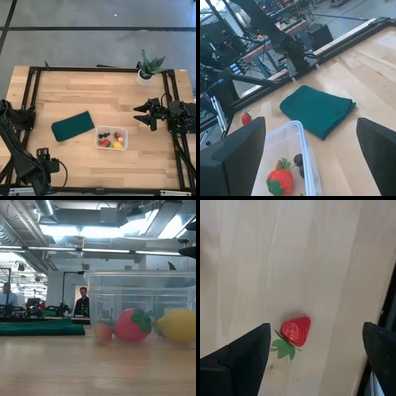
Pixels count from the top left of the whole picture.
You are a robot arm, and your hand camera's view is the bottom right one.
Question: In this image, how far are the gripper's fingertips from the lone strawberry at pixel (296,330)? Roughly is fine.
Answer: Around 3 inches.

